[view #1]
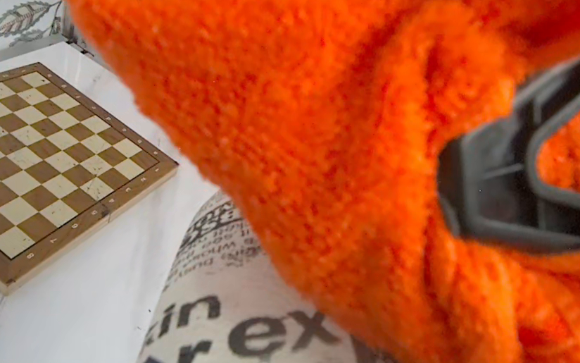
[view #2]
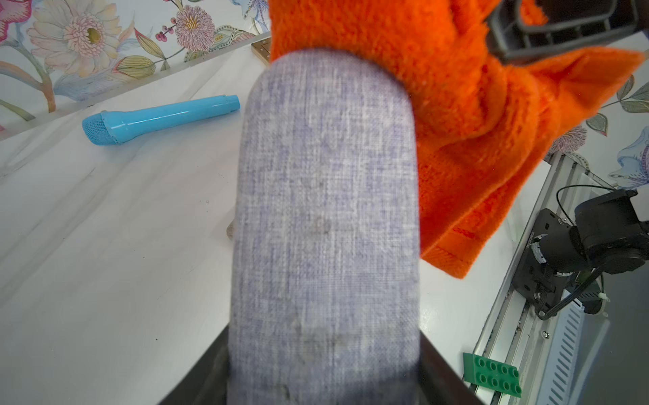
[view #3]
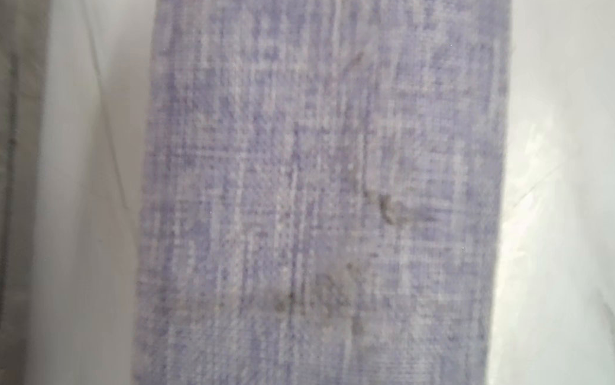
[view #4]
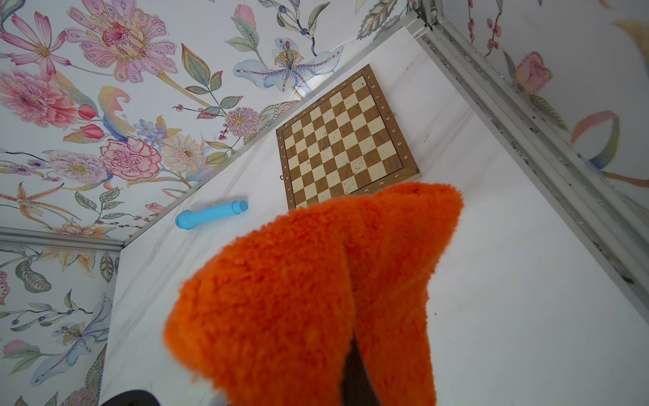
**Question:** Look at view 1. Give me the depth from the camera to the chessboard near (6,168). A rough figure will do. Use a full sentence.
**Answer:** The z-distance from the camera to the chessboard near (6,168) is 48cm.

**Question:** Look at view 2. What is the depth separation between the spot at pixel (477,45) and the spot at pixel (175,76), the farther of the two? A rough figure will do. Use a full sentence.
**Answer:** Measured from the camera, the spot at pixel (175,76) sits behind the spot at pixel (477,45) by 40cm.

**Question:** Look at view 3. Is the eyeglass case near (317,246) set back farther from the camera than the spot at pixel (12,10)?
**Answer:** no

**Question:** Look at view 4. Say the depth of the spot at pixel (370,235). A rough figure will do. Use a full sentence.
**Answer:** Measured from the camera, the spot at pixel (370,235) is 8cm away.

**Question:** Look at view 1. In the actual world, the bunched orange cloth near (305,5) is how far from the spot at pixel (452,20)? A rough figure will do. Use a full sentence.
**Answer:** Between the bunched orange cloth near (305,5) and the spot at pixel (452,20), the distance is 2cm.

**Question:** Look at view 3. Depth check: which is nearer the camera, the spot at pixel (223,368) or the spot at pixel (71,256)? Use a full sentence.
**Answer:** When the spot at pixel (223,368) and the spot at pixel (71,256) are compared by distance to the camera, the closer is the spot at pixel (223,368).

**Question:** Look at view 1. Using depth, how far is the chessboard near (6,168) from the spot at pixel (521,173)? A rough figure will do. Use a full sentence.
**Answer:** Measured in 3D, the distance from the chessboard near (6,168) to the spot at pixel (521,173) is 52cm.

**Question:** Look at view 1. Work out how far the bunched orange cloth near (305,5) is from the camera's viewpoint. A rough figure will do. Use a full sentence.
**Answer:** From the lens, the bunched orange cloth near (305,5) is about 6cm away.

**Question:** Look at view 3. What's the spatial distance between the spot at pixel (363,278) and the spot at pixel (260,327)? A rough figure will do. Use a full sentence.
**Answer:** The spot at pixel (260,327) lies at a distance from the spot at pixel (363,278) of about 2cm.

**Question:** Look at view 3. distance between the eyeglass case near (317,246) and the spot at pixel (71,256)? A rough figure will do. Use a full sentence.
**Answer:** Between the eyeglass case near (317,246) and the spot at pixel (71,256), the distance is 11cm.

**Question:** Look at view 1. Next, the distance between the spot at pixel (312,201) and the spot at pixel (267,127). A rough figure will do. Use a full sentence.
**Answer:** The straight-line distance between the spot at pixel (312,201) and the spot at pixel (267,127) is 1cm.

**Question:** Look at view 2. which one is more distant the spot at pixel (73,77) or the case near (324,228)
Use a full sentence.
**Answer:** Between the spot at pixel (73,77) and the case near (324,228), the more distant from the lens is the spot at pixel (73,77).

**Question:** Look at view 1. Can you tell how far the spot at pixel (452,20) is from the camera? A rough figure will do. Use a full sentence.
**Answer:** The spot at pixel (452,20) appears at a camera distance of 6cm.

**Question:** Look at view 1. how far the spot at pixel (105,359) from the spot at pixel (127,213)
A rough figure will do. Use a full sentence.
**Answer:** The straight-line distance between the spot at pixel (105,359) and the spot at pixel (127,213) is 16cm.

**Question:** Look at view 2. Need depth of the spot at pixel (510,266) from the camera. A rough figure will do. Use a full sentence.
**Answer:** The camera sees the spot at pixel (510,266) at a depth of 40cm.

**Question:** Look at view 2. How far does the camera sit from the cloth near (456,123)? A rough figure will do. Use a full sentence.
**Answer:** Along the camera's viewing axis, the cloth near (456,123) is 7cm out.

